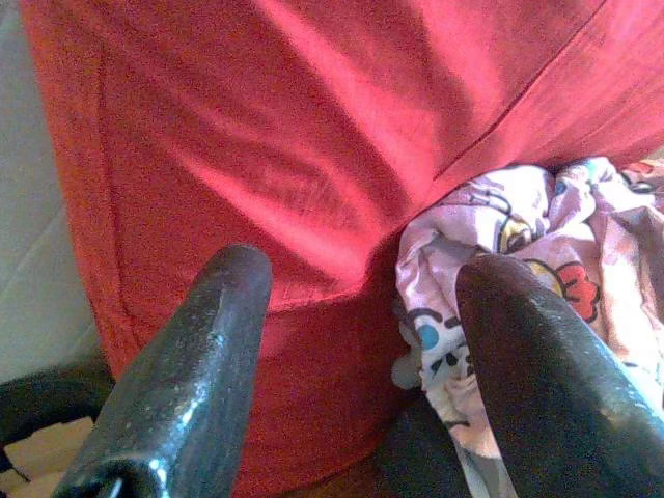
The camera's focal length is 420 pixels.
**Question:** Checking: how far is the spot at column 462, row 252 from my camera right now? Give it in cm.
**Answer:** ~44.2 cm

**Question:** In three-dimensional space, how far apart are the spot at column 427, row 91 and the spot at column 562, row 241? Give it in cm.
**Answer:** ~25.9 cm

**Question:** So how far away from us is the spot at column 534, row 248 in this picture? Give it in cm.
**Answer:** ~41.7 cm

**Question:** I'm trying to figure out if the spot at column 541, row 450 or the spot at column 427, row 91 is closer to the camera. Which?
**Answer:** the spot at column 541, row 450

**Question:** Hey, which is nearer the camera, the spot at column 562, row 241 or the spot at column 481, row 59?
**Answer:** the spot at column 481, row 59

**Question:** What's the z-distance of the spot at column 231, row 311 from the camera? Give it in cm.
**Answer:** ~7.1 cm

